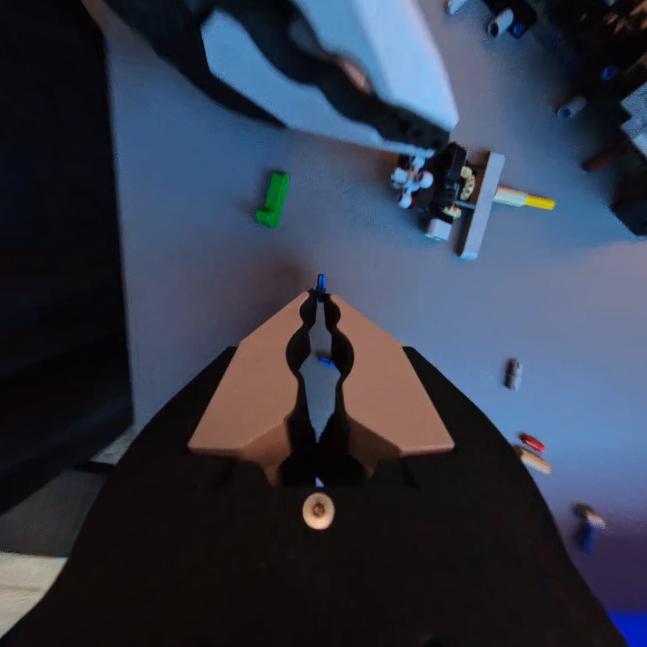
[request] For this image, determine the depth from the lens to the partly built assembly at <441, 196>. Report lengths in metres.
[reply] The depth is 0.136 metres.
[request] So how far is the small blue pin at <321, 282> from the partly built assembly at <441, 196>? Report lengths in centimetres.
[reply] approx 7.4 centimetres
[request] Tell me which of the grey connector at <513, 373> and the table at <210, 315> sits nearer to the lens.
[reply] The grey connector, I think.
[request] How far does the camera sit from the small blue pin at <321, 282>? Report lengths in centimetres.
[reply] Somewhere near 14.7 centimetres.
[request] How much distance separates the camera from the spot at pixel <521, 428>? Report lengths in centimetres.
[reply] About 15.9 centimetres.
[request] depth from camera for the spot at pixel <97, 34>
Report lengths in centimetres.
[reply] The camera is 17.1 centimetres from the spot at pixel <97, 34>.
